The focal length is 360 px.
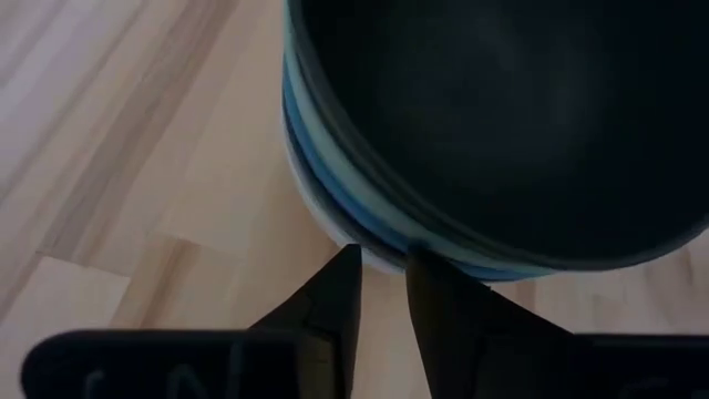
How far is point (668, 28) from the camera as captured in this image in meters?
0.127

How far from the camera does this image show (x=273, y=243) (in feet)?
0.679

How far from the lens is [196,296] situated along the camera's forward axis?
0.187 meters

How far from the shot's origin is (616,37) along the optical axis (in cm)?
13.7

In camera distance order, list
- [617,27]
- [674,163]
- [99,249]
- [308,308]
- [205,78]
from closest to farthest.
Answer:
[308,308], [674,163], [617,27], [99,249], [205,78]

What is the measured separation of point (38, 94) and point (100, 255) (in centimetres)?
10.4

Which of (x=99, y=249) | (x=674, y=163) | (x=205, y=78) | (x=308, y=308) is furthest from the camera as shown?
(x=205, y=78)

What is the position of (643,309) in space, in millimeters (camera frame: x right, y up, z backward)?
(212, -79, -263)

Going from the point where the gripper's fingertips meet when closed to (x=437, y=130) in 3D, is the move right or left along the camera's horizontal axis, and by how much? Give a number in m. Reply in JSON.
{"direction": "right", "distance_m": 0.021}

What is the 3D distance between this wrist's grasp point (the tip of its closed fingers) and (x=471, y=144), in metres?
0.062

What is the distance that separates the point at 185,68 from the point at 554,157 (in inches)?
8.74

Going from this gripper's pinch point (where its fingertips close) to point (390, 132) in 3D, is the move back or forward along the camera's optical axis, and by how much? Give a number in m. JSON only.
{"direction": "forward", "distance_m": 0.024}

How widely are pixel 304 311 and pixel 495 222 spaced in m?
0.086

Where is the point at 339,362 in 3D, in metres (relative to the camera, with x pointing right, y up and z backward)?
(-0.003, -0.028, -0.062)

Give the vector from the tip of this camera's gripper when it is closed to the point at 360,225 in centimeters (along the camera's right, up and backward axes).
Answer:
(-0.9, 1.2, -0.1)

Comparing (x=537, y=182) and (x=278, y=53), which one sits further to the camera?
(x=278, y=53)

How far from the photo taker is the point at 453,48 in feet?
0.472

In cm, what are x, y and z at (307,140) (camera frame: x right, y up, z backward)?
(-1.4, 1.8, -10.1)

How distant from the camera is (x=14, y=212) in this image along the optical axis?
180mm

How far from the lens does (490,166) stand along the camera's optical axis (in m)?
0.139

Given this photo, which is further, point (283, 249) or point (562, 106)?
point (283, 249)

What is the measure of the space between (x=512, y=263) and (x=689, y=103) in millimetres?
90

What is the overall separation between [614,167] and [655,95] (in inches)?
1.17

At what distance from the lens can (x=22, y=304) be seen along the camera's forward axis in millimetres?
168

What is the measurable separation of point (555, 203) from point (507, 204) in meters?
0.017

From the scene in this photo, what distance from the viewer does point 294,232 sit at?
21.3 cm

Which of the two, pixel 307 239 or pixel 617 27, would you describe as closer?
pixel 617 27
